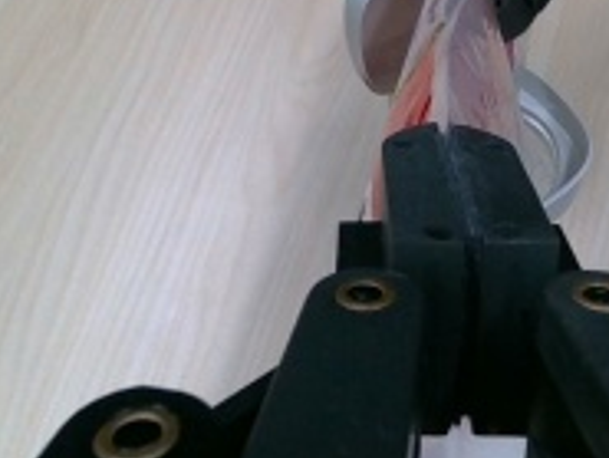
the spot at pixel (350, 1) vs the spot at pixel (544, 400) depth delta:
18.5 centimetres
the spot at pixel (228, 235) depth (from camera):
42.5 centimetres
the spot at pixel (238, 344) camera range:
40.1 centimetres
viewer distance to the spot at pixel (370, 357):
6.9 centimetres
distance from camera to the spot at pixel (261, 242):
42.0 centimetres
